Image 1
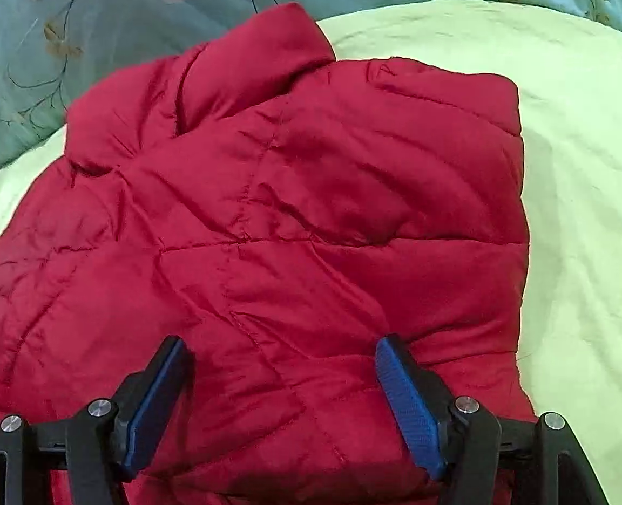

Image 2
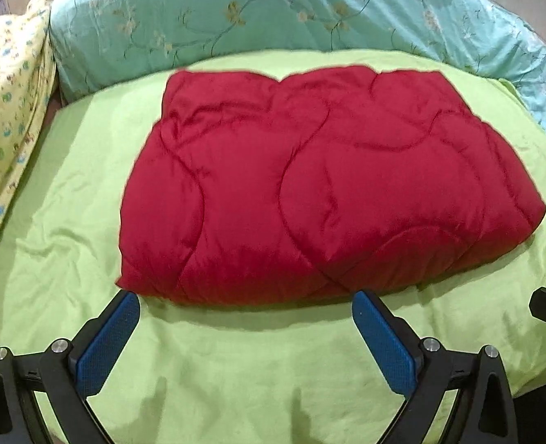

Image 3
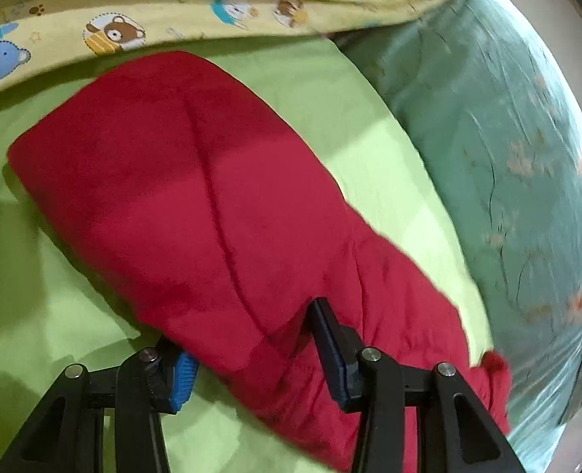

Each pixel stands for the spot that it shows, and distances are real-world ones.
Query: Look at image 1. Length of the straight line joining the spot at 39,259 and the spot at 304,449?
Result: about 190 millimetres
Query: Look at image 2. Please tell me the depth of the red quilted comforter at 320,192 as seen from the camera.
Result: about 188 millimetres
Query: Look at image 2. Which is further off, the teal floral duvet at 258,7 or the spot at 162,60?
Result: the spot at 162,60
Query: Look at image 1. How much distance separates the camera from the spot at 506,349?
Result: about 100 millimetres
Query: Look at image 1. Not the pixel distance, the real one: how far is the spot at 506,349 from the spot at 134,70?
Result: about 334 millimetres
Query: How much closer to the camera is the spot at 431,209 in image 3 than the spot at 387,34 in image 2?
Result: 179 millimetres
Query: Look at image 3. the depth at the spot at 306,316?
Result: about 108 millimetres
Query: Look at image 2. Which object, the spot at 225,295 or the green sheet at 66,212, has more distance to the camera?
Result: the green sheet at 66,212
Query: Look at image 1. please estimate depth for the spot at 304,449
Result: about 94 millimetres
